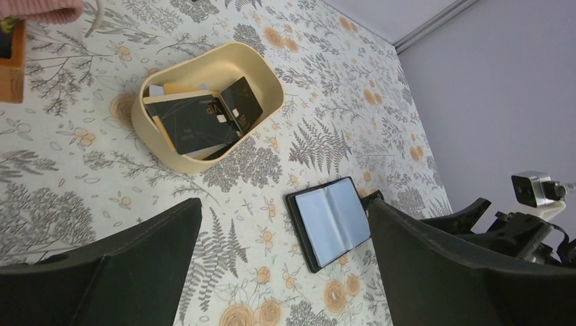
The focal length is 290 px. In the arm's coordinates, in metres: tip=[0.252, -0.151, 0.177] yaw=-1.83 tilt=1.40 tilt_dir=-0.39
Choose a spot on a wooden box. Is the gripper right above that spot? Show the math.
Wooden box: at (17, 91)
Spot straight below the gripper: (171, 254)
Error right in the picture: about -0.144 m
Error up in the picture: about 0.097 m
Picture right, in the arm's axes = (cos(yaw), sin(yaw)) = (cos(-1.83), sin(-1.83)) = (-0.256, -0.967)
Picture up, in the arm's axes = (-sin(yaw), cos(yaw)) = (0.967, -0.256)
Move = error right * picture right + error up * picture up = -0.144 * (-0.256, -0.967) + 0.097 * (0.967, -0.256) = (0.131, 0.114) m
Goal = tip + move = (0.252, -0.151) + (0.131, 0.114) = (0.383, -0.037) m
Length of the move = sqrt(0.131^2 + 0.114^2) = 0.174 m
Lined up (within 0.02 m)? 0.174 >= 0.02, so no
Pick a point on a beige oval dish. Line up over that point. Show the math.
Beige oval dish: at (233, 61)
Spot straight below the gripper: (171, 254)
Error right in the picture: about 0.028 m
Error up in the picture: about 0.250 m
Picture right, in the arm's axes = (cos(yaw), sin(yaw)) = (cos(-1.83), sin(-1.83)) = (-0.256, -0.967)
Picture up, in the arm's axes = (-sin(yaw), cos(yaw)) = (0.967, -0.256)
Move = error right * picture right + error up * picture up = 0.028 * (-0.256, -0.967) + 0.250 * (0.967, -0.256) = (0.235, -0.091) m
Goal = tip + move = (0.252, -0.151) + (0.235, -0.091) = (0.487, -0.242) m
Length of the move = sqrt(0.235^2 + (-0.091)^2) = 0.252 m
Lined up before moving (within 0.02 m)? 0.252 >= 0.02, so no
